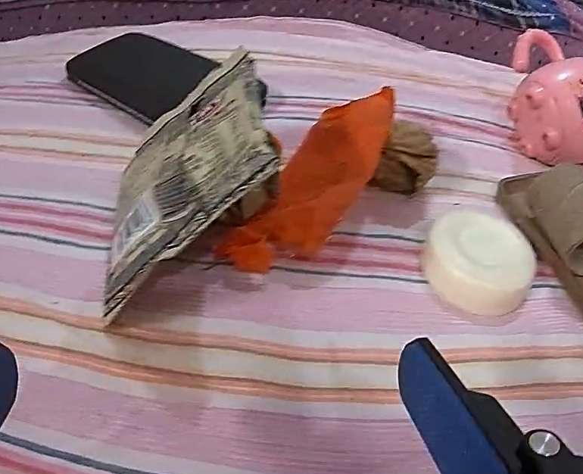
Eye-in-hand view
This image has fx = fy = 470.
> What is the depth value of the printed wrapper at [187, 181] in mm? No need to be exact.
174 millimeters
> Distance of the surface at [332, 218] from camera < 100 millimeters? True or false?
false
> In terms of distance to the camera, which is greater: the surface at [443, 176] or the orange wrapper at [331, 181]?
the surface at [443, 176]
